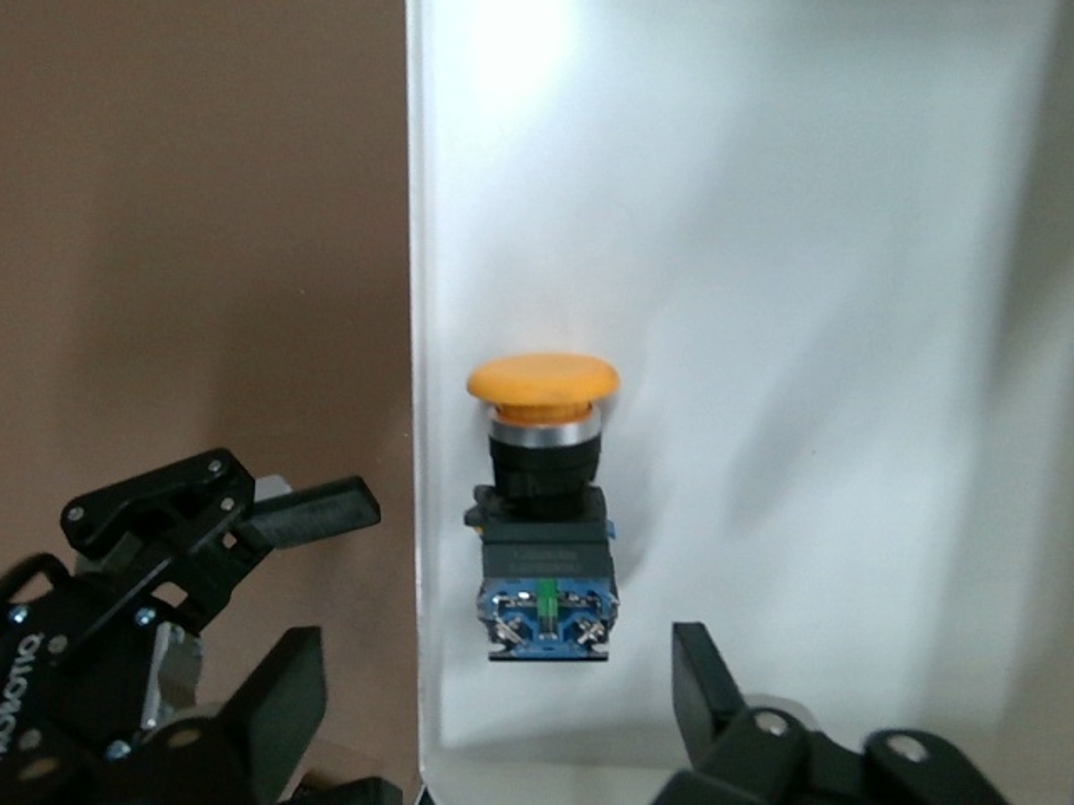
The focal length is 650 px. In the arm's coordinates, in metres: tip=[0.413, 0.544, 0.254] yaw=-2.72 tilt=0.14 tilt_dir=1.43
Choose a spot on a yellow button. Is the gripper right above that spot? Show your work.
Yellow button: pixel (541, 502)
Where the gripper would land: (531, 489)
Offset right in the image ≈ 0.004 m
Offset up in the image ≈ -0.005 m
Image right, in the arm's axes = (cos(yaw), sin(yaw)) = (cos(-2.72), sin(-2.72)) = (-0.912, -0.409)
Image up, in the arm's axes = (-sin(yaw), cos(yaw)) = (0.409, -0.912)
Move = offset right × image right + offset up × image up = 0.004 × (-0.912, -0.409) + (-0.005) × (0.409, -0.912) = (-0.006, 0.003) m
Goal = tip + move = (0.413, 0.544) + (-0.006, 0.003) = (0.407, 0.547) m
Length of the move = √((-0.006)² + 0.003²) = 0.007 m
Lined up (within 0.02 m)? 0.007 < 0.02, so yes
